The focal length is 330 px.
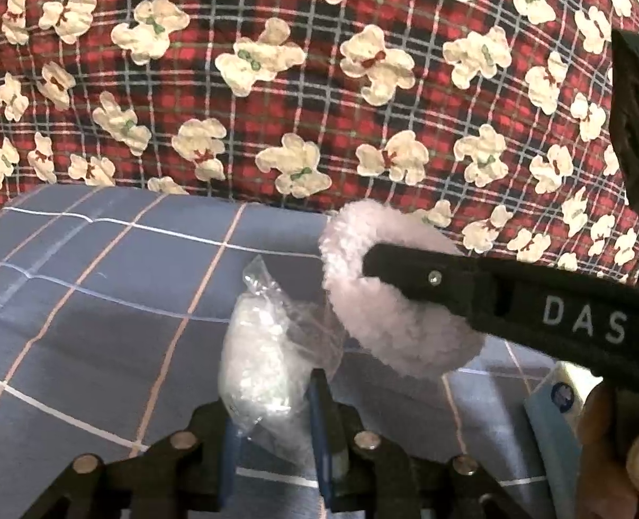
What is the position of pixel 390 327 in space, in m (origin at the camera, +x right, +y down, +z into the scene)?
(0.027, 0.025, 0.119)

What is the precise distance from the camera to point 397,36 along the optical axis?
0.233 metres

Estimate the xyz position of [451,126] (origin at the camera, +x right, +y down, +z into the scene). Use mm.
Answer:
(135, -134, 287)

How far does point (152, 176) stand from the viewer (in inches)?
12.80

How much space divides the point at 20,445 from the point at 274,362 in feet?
0.441

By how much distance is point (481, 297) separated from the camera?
70 millimetres

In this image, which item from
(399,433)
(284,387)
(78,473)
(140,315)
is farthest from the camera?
(140,315)

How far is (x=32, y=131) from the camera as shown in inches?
10.57

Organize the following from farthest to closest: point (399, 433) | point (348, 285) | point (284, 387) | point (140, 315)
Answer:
point (140, 315)
point (399, 433)
point (348, 285)
point (284, 387)

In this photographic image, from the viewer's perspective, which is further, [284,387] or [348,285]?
[348,285]

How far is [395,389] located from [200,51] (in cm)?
31.0

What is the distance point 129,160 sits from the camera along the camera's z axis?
30.9cm

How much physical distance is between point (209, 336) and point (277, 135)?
200 millimetres

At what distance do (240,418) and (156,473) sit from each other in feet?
0.134

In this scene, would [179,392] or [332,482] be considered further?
[179,392]

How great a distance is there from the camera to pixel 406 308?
0.389ft

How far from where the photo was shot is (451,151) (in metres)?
0.304

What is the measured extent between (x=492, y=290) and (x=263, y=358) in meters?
0.077

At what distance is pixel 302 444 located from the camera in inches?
4.07

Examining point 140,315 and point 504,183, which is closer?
point 140,315

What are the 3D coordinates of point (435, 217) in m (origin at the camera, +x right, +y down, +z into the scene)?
(0.134, -0.051, 0.355)

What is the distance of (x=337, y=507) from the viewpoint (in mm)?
60

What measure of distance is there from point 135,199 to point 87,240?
0.087 meters
